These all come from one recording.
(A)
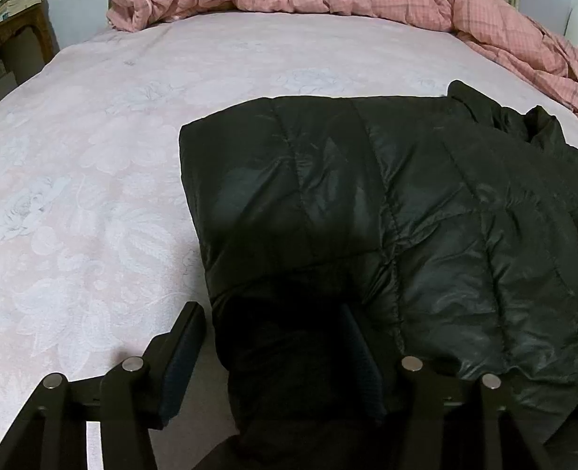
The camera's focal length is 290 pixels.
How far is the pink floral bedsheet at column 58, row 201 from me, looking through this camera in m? 0.16 m.
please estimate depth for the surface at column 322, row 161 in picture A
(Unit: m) 0.12 m.
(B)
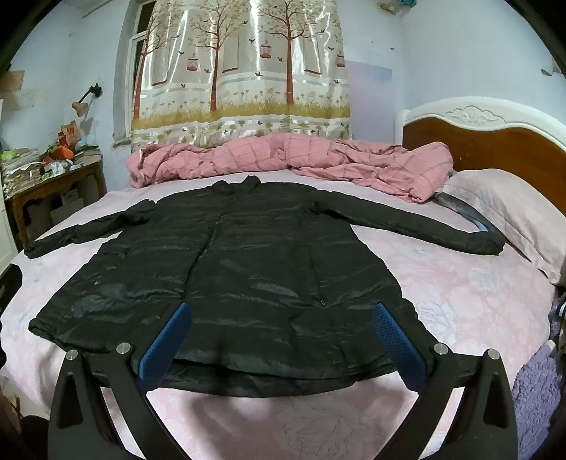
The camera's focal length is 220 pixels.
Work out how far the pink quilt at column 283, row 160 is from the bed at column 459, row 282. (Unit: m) 1.06 m.
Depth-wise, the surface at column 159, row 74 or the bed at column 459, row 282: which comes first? The bed at column 459, row 282.
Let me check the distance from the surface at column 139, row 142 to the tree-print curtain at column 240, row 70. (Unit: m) 0.82 m.
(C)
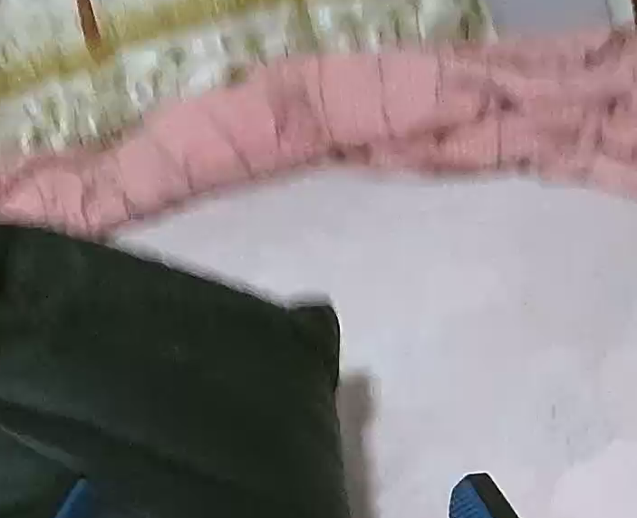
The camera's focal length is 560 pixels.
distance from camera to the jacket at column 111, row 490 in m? 0.15 m.
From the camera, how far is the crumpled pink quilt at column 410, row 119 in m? 0.87 m.
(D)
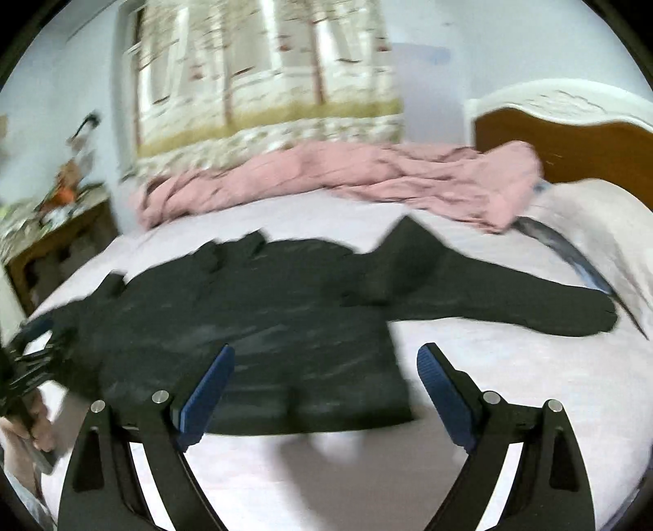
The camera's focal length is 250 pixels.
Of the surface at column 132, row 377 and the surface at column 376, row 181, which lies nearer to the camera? The surface at column 132, row 377.
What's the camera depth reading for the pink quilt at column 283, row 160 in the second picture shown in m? 1.14 m.
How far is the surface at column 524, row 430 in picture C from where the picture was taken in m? 0.29 m.
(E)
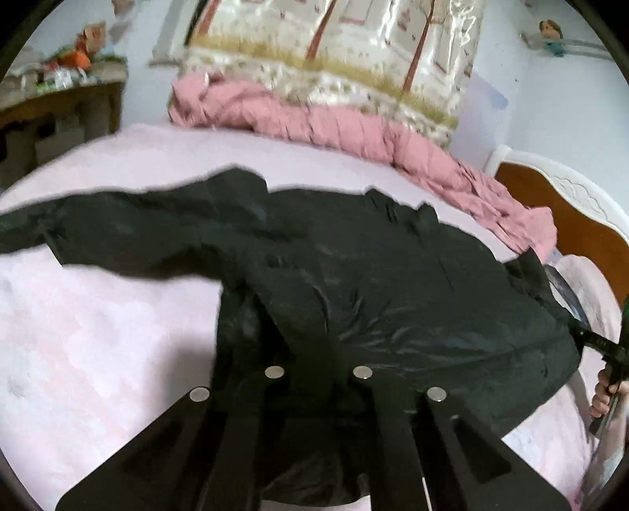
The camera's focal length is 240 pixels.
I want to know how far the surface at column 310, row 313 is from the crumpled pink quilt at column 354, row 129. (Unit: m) 0.90 m.
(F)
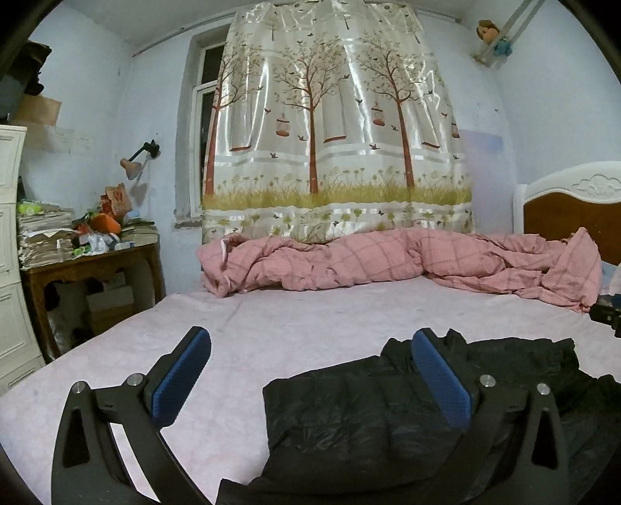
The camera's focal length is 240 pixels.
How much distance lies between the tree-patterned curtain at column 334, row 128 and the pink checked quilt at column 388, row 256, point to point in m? 0.72 m.
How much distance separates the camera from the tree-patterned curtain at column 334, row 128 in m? 1.11 m.
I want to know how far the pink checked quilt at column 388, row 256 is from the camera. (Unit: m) 0.93 m.
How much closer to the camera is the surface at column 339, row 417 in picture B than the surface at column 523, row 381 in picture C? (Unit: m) 0.20 m.
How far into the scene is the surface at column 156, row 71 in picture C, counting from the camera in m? 1.16 m.
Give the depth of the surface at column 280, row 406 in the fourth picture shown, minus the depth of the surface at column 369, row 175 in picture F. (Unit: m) -0.87 m.
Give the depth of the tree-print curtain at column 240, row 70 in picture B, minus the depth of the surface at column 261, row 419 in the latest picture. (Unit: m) 0.77 m.
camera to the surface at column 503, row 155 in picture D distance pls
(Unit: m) 0.56 m.
